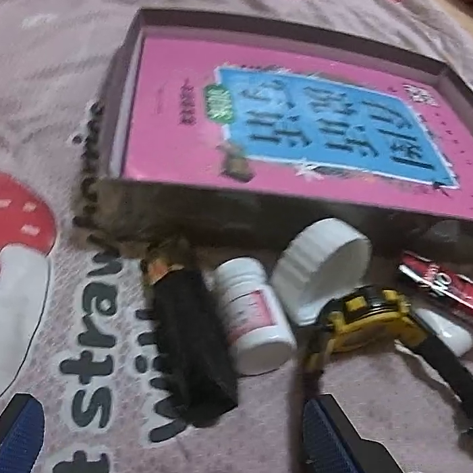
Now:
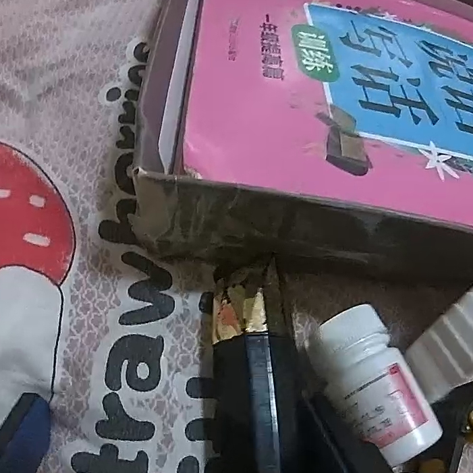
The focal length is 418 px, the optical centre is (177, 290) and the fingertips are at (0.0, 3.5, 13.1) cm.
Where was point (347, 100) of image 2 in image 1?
[240, 135]
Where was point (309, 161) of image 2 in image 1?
[209, 175]
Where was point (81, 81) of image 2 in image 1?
[54, 131]
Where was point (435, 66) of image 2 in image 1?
[315, 105]
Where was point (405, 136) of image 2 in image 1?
[282, 155]
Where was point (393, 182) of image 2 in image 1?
[269, 185]
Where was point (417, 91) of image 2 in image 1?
[295, 125]
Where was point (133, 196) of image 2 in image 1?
[95, 203]
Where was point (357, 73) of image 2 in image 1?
[250, 116]
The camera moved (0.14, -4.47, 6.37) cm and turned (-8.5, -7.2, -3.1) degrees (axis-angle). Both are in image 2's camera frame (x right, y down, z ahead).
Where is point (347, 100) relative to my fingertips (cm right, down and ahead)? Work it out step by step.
Same point in image 1: (240, 135)
Lens distortion: too large to triangulate
Depth by eye ≈ 15.3 cm
Right of the camera ≈ 7.2 cm
Down from the camera ≈ -8.0 cm
From the fingertips = (right, down, depth) - fingertips = (7.2, -8.0, 15.3) - (0.0, 3.5, 13.1) = (7.2, -11.5, 2.2) cm
Between the fingers? no
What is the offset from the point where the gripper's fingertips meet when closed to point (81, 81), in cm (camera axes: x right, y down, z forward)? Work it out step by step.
Same point in image 1: (54, 131)
Lens distortion: too large to triangulate
Depth by eye ≈ 16.2 cm
Right of the camera ≈ -4.2 cm
Down from the camera ≈ -9.1 cm
From the fingertips = (right, down, depth) - fingertips = (-4.2, -9.1, 16.2) - (0.0, 3.5, 13.1) = (-4.2, -12.6, 3.1) cm
Between the fingers? no
